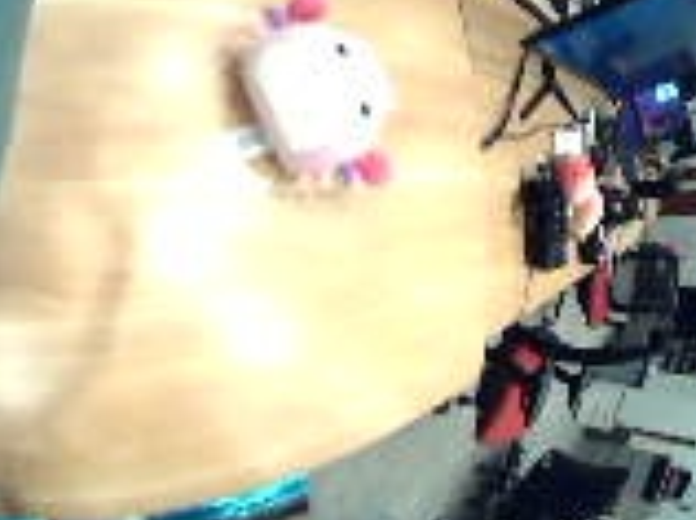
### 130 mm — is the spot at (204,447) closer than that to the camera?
No

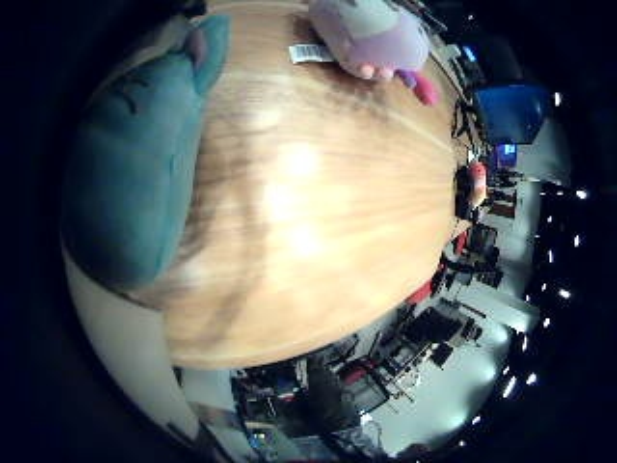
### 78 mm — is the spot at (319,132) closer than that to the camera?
No

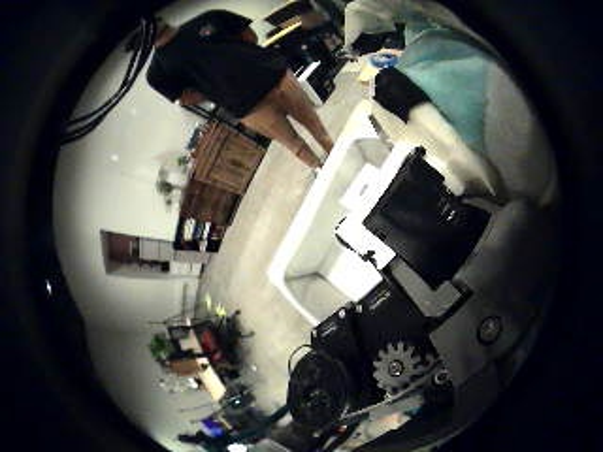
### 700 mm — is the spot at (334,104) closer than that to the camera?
No

